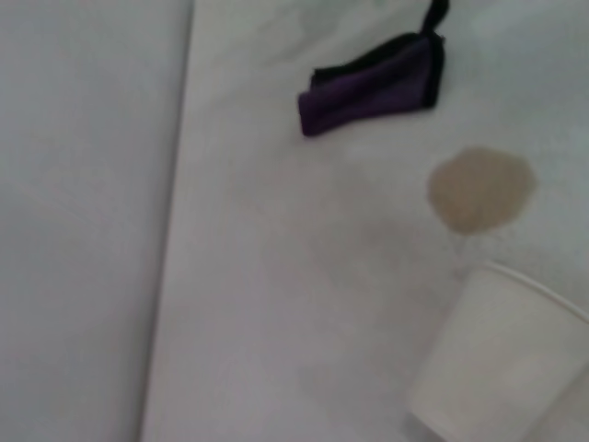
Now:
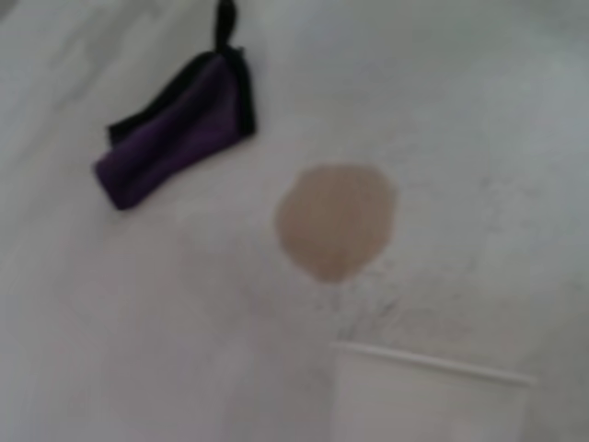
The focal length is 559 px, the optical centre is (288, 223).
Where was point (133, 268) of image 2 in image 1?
[304, 182]
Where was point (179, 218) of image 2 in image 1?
[350, 156]
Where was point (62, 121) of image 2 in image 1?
[277, 57]
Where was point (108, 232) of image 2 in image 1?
[290, 151]
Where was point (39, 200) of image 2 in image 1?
[242, 112]
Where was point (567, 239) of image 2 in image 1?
out of view
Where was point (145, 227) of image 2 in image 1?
[322, 155]
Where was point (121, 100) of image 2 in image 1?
[331, 54]
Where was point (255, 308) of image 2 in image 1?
[392, 236]
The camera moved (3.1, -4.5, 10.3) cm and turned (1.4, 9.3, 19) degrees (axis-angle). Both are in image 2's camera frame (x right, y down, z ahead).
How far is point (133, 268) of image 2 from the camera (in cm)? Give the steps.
Same point in image 1: (304, 182)
Lens distortion: small
With the camera's turn undone = (304, 182) rotated by (-1.4, -9.3, -19) degrees = (202, 207)
Parallax in x = 202 − 133 = 69 px
Pixels from centre = 202 − 288 = -86 px
Depth = (focal length × move right − pixels from centre × move ahead) ÷ parallax = (559 × 3.1 − (-86) × 10.3) ÷ 69 = (1732.9 − (-885.8)) ÷ 69 = 2618.7 ÷ 69 = 38.0 cm
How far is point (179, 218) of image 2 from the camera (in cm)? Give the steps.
Same point in image 1: (350, 156)
Lens distortion: small
With the camera's turn undone = (350, 156) rotated by (-1.4, -9.3, -19) degrees = (238, 168)
Parallax in x = 238 − 179 = 59 px
Pixels from centre = 238 − 288 = -50 px
Depth = (focal length × move right − pixels from centre × move ahead) ÷ parallax = (559 × 3.1 − (-50) × 10.3) ÷ 59 = (1732.9 − (-515)) ÷ 59 = 2247.9 ÷ 59 = 38.1 cm
